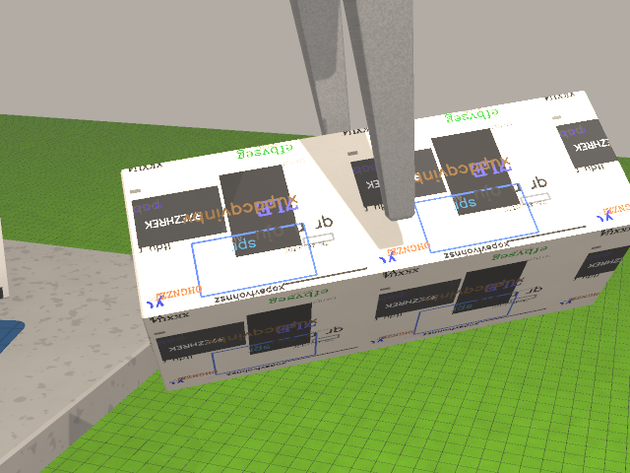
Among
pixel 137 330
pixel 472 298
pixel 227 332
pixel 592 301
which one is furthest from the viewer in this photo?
pixel 137 330

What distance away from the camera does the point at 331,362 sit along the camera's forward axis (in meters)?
2.407

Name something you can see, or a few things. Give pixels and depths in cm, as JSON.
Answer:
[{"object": "box", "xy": [360, 276], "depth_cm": 35.0}]

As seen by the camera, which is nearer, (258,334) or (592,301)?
(258,334)

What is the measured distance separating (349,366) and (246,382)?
0.282 metres

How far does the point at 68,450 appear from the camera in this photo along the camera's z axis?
1990 millimetres

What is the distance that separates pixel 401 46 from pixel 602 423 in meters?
1.958

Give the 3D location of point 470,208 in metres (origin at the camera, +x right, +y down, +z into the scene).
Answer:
(0.063, -0.011, 0.367)

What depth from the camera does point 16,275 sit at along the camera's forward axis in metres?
0.818

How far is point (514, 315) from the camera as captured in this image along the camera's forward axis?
421mm

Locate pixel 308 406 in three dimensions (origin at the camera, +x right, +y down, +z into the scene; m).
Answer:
(-0.015, 0.409, 2.177)

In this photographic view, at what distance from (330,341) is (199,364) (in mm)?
58

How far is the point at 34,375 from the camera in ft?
2.060

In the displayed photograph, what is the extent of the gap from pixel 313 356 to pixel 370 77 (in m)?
0.144

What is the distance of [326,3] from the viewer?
42.7cm

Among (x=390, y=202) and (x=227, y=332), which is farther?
(x=227, y=332)

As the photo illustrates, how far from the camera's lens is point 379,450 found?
6.517 ft

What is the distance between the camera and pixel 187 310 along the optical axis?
341 millimetres
